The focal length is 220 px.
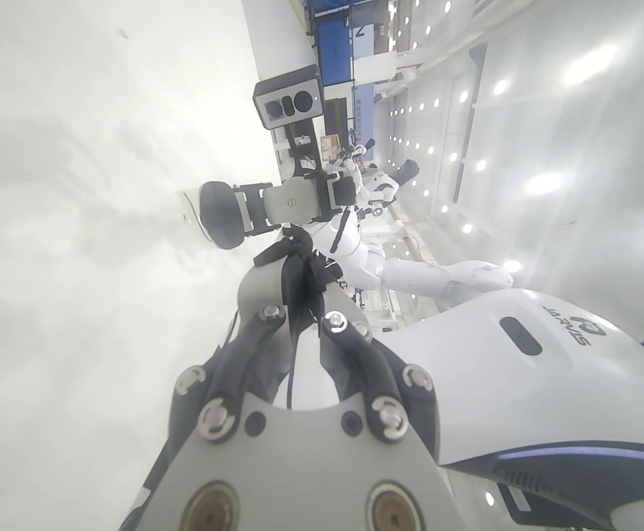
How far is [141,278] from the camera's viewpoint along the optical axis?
25.8 cm

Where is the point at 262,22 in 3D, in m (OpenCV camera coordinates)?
(-0.486, -2.501, 2.323)

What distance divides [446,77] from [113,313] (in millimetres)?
6852

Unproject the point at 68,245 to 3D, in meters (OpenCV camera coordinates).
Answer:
(-0.209, -0.016, 0.194)

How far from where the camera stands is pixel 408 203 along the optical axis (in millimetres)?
6112

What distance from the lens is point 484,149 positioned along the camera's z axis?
13.739ft

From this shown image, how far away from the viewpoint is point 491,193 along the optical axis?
4148mm

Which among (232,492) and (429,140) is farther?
(429,140)

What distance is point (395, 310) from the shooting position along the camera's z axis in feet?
16.952

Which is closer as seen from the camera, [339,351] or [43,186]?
[339,351]

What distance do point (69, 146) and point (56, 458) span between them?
261 millimetres

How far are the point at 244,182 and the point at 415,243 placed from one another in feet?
18.610

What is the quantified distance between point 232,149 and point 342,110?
2815 mm

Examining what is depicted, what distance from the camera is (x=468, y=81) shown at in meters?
4.348

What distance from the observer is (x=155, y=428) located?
0.265 m

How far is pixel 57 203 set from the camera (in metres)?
0.189

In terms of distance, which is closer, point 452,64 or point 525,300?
point 525,300

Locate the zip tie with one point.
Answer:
[301, 237]
